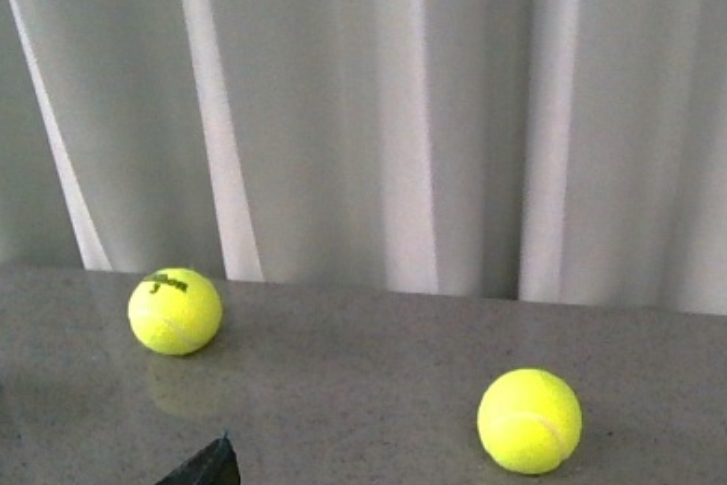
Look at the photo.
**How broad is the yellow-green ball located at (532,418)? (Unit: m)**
0.065 metres.

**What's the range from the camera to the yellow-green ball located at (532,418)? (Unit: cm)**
45.2 centimetres.

